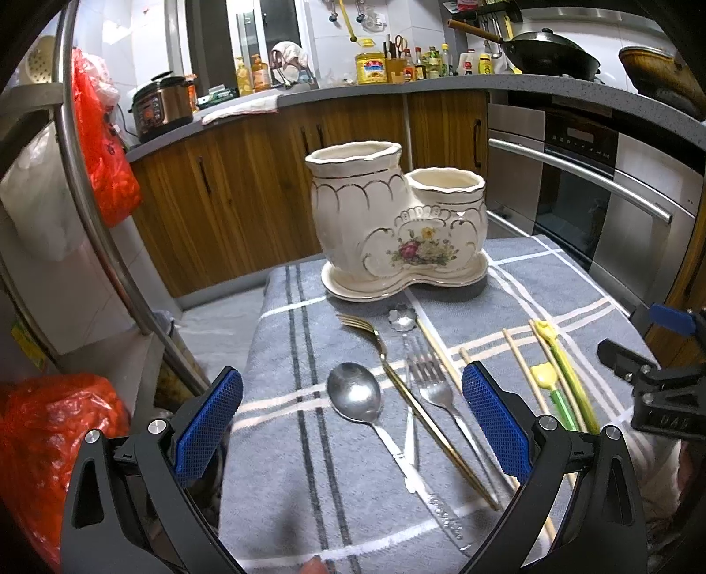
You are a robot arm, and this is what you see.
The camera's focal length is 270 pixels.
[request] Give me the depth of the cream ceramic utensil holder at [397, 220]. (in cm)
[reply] 22.3 cm
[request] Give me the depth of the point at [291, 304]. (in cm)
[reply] 30.5 cm
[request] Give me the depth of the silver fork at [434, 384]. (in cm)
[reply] 20.3 cm
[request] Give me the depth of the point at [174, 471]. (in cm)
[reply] 5.0 cm
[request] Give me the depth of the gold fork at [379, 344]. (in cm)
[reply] 24.3 cm
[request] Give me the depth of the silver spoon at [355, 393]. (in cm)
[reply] 19.8 cm
